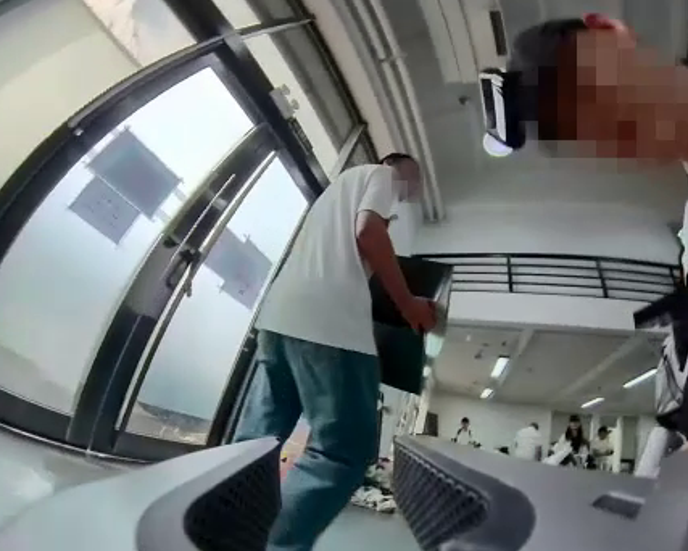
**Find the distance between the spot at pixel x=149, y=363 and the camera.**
From where the picture was taken, the spot at pixel x=149, y=363 is about 95.2 cm away.

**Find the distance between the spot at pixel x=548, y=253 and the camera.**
From where the picture was taken, the spot at pixel x=548, y=253 is about 328.2 cm away.

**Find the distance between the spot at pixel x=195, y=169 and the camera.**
From where the picture was taken, the spot at pixel x=195, y=169 is about 132.4 cm away.

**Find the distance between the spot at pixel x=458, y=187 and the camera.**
From where the picture was taken, the spot at pixel x=458, y=187 is about 457.1 cm away.

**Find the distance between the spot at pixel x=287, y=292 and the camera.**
From where the picture was taken, the spot at pixel x=287, y=292 is about 68.1 cm away.

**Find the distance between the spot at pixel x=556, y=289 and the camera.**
From where the picture was taken, the spot at pixel x=556, y=289 is about 294.9 cm away.

